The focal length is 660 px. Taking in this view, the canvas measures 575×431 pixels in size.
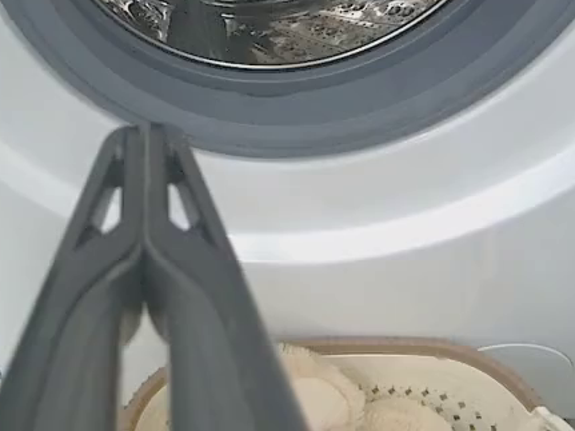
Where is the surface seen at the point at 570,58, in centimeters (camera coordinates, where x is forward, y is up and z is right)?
(39.1, 9.0, 15.8)

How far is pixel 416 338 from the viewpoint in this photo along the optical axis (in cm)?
53.8

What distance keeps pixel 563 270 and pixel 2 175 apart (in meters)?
0.383

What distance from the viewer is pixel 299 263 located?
18.56 inches

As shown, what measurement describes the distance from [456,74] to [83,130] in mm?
230

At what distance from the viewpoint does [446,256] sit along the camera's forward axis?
47.4cm

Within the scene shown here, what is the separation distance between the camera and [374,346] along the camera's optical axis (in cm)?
53.2

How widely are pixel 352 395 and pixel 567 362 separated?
18.2 centimetres

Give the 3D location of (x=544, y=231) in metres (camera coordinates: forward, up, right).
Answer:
(0.461, -0.008, 0.162)

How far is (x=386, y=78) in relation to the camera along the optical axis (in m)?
0.430

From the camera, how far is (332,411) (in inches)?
19.62

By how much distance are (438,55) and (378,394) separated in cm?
28.5

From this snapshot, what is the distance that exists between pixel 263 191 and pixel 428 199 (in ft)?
0.358

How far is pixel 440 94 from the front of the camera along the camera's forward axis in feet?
1.308

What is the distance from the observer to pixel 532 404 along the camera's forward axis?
512mm

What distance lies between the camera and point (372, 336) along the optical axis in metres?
0.537

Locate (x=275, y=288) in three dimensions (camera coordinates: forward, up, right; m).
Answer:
(0.489, -0.052, -0.012)

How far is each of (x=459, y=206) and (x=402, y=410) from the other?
16.9 centimetres
